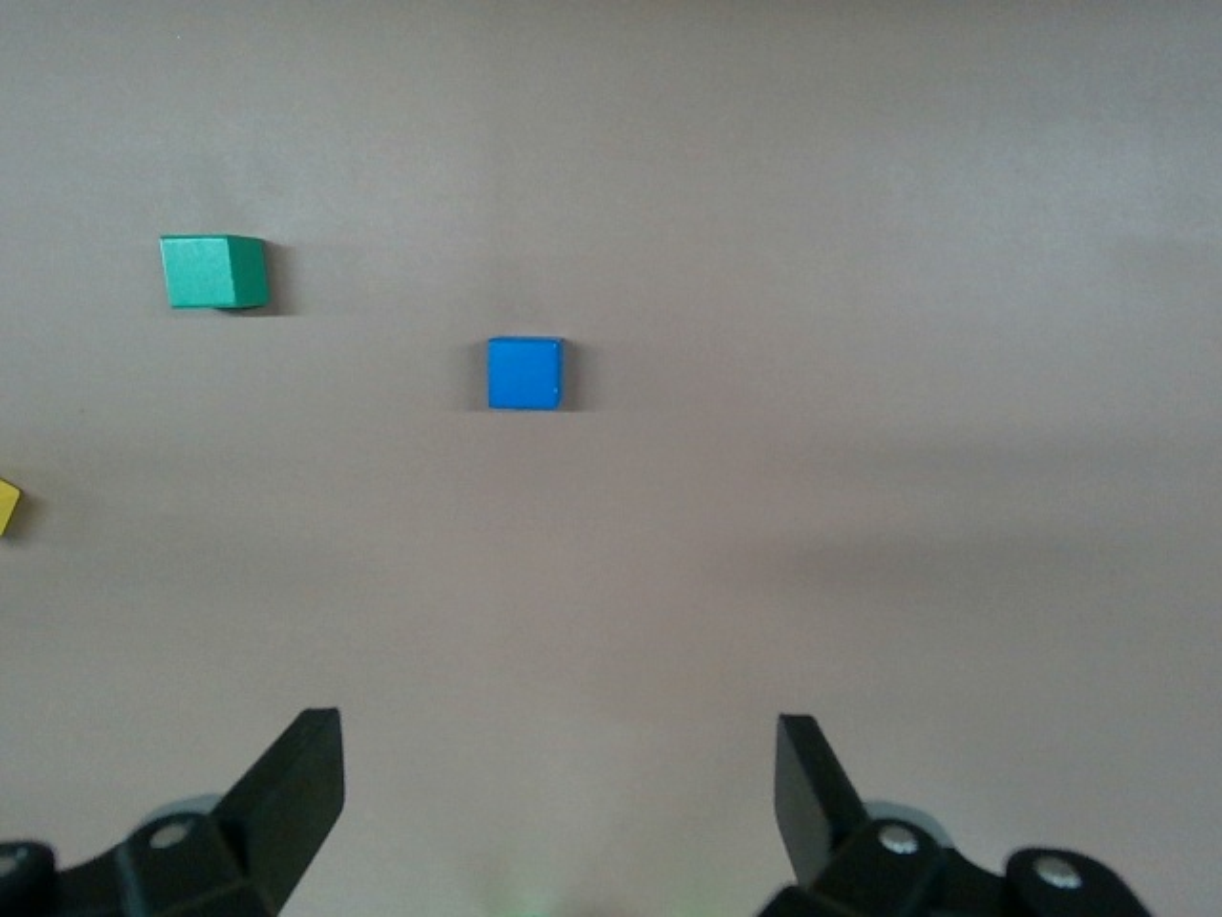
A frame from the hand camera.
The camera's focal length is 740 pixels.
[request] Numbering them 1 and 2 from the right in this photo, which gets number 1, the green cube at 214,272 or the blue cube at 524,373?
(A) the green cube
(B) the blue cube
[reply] (B)
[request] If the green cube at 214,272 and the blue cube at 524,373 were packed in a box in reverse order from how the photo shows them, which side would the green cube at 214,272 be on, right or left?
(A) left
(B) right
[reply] (B)
